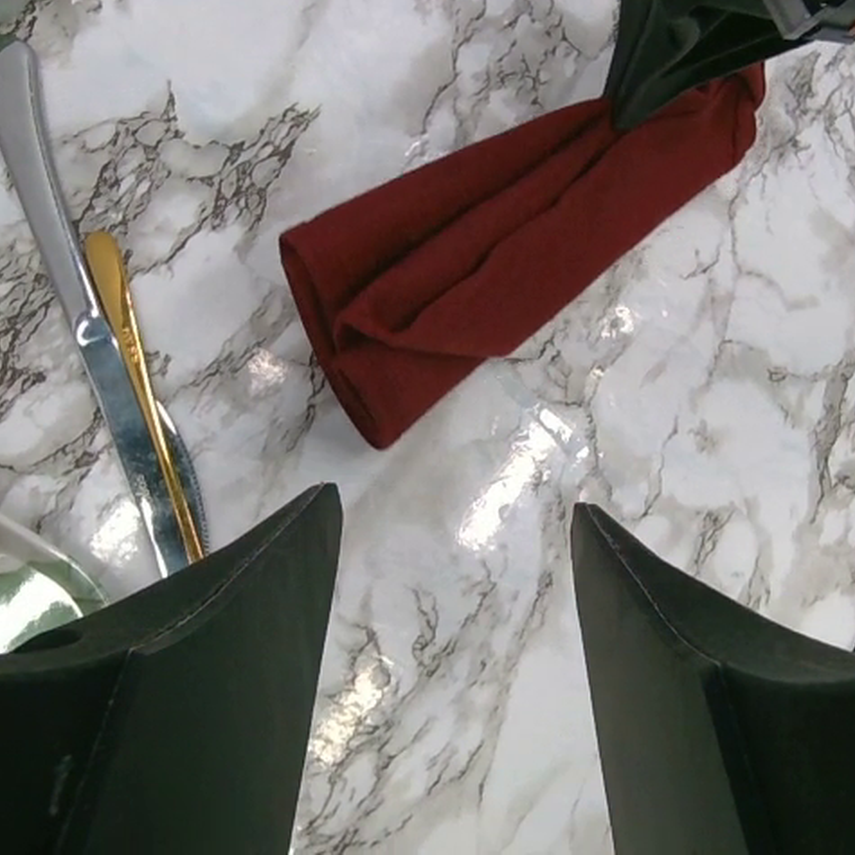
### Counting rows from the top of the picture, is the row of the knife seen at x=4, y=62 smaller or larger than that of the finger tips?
smaller

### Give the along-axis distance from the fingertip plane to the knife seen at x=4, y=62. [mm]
187

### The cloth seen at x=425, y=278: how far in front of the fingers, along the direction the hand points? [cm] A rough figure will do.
13

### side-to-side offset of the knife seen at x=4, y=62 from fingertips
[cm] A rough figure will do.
17 left

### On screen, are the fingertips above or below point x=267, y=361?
below

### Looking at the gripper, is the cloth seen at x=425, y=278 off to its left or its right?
left

